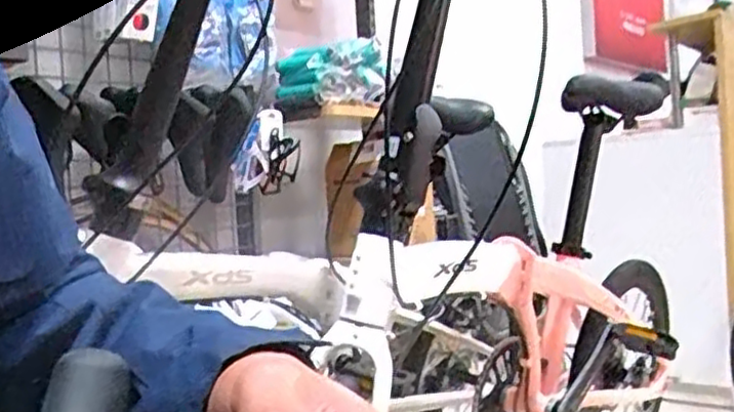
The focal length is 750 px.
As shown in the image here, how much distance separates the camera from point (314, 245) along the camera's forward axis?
7.592 feet

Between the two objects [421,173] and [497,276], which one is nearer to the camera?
[421,173]

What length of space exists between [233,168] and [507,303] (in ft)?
2.851

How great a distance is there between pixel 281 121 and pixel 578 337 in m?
0.807

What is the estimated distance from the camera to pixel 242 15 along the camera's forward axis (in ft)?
5.376

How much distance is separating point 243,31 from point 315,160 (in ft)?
2.515

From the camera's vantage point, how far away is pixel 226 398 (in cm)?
27.5

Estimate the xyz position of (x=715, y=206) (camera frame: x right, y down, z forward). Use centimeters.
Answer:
(90.5, 0.1, 194.3)

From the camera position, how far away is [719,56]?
6.113ft

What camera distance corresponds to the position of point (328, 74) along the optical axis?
5.709ft

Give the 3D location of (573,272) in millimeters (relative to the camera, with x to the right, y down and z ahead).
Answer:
(346, 111, 1254)

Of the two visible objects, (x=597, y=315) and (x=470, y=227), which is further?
(x=470, y=227)

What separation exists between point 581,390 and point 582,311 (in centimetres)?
21.4

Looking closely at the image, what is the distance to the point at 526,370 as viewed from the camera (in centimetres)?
117.0

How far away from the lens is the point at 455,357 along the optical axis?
1.478 m

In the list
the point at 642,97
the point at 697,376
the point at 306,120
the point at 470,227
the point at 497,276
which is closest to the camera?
the point at 497,276

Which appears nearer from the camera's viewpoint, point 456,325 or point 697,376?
point 456,325

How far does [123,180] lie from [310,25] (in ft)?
4.711

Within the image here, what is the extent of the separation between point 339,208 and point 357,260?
1.285 meters

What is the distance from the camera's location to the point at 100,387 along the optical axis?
318mm

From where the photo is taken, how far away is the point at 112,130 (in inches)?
31.09

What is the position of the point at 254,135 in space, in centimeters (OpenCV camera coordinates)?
(-25.7, -16.1, 171.3)

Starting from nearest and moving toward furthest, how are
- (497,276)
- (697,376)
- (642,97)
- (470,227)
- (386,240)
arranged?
1. (386,240)
2. (497,276)
3. (642,97)
4. (697,376)
5. (470,227)
